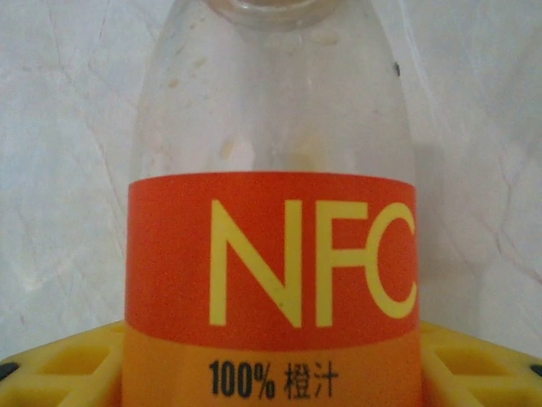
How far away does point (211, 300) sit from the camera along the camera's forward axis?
0.05m

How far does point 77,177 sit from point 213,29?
97mm

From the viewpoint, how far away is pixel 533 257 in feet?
0.28

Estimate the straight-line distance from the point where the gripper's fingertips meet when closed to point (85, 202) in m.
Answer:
0.09

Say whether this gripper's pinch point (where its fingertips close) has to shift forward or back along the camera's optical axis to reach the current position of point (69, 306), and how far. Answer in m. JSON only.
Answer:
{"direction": "forward", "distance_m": 0.046}

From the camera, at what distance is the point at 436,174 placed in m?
0.09

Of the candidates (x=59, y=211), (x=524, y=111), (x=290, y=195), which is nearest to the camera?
(x=290, y=195)

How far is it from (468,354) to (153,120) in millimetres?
82

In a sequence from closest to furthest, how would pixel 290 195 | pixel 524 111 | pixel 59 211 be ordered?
pixel 290 195
pixel 524 111
pixel 59 211

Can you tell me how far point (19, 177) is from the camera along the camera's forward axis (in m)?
0.14

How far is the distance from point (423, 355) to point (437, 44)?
0.08 metres

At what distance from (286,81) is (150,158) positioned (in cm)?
3.1

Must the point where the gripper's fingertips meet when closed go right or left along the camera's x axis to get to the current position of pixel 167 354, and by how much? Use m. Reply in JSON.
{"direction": "left", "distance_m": 0.018}

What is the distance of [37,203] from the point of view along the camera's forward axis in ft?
0.46

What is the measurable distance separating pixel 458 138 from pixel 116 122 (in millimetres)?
115

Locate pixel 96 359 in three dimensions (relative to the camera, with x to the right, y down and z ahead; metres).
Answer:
(-0.036, 0.033, 0.070)

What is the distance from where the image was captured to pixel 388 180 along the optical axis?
0.06 meters

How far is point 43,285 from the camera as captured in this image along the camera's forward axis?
0.471 feet

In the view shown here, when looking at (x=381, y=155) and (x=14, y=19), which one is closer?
(x=381, y=155)

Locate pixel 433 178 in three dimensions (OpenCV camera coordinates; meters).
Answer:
(0.046, -0.007, 0.091)

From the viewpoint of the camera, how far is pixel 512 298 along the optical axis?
8.7 cm

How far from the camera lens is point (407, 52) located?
9.1 cm

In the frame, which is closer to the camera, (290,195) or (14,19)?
(290,195)

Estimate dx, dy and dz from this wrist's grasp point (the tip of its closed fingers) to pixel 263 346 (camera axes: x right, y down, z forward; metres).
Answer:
(-0.002, -0.013, -0.042)

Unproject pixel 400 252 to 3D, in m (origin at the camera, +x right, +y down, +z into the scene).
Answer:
(0.024, 0.009, 0.060)

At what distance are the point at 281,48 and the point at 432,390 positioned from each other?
0.07 metres

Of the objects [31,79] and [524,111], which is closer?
[524,111]
